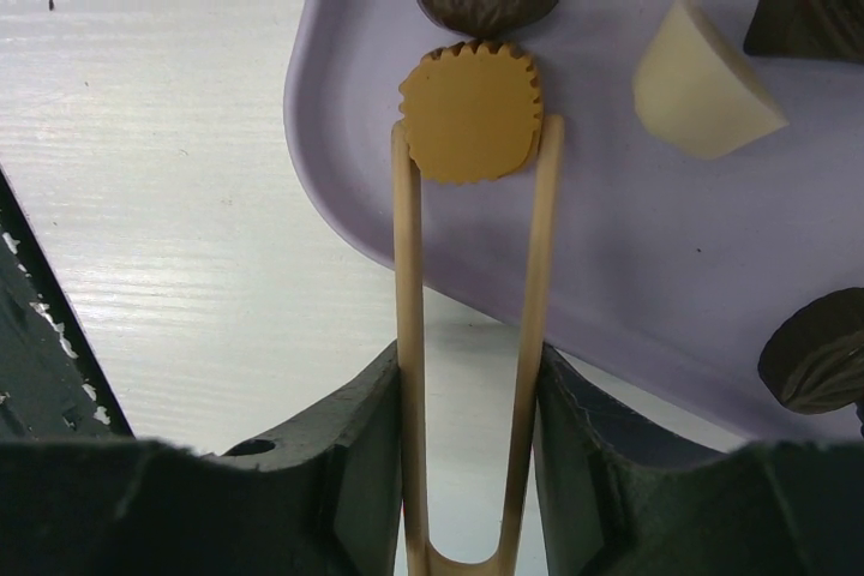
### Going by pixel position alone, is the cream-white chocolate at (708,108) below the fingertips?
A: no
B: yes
A

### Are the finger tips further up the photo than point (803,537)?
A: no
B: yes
B

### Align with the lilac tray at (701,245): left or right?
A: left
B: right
B

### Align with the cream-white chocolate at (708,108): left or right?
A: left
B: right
B

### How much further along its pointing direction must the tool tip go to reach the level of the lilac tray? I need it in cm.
0.9 centimeters

